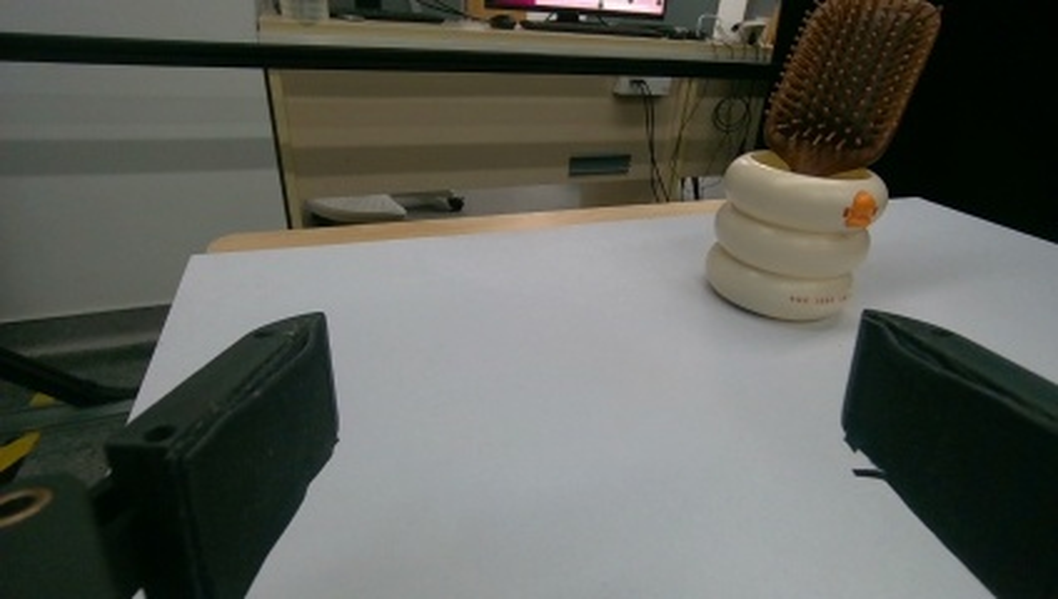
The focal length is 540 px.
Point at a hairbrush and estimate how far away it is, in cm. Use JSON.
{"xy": [862, 51], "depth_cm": 35.4}
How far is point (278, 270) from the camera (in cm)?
39.5
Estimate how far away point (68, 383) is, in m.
1.116
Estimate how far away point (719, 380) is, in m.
0.310
